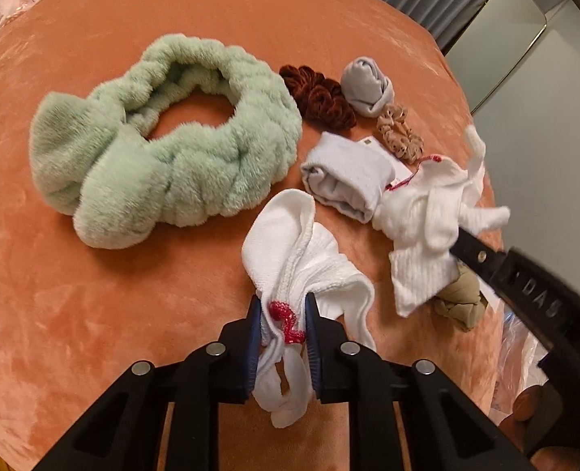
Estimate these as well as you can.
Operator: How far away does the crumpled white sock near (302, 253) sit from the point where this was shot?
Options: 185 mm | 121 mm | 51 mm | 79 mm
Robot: 121 mm
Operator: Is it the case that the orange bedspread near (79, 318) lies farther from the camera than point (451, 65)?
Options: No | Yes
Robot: No
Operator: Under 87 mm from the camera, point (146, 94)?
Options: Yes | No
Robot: No
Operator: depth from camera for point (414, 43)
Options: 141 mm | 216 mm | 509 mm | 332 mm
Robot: 509 mm
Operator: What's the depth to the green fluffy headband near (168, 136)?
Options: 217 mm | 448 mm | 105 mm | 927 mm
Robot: 105 mm
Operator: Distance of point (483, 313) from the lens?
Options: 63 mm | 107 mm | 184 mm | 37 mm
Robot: 184 mm
